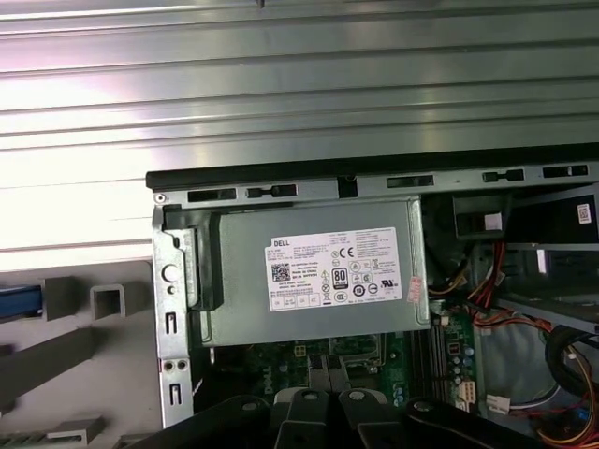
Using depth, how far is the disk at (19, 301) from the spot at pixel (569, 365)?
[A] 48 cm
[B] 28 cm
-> [A] 48 cm
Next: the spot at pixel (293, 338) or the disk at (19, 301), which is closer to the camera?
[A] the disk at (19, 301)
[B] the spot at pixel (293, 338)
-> [B] the spot at pixel (293, 338)
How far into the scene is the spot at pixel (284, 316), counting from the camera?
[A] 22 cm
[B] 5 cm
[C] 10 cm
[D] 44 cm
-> [A] 22 cm
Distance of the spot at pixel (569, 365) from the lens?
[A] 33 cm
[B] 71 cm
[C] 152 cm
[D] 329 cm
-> [A] 33 cm
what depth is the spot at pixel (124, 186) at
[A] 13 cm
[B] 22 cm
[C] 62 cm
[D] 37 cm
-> [D] 37 cm
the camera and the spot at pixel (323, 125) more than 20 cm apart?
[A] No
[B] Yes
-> [B] Yes
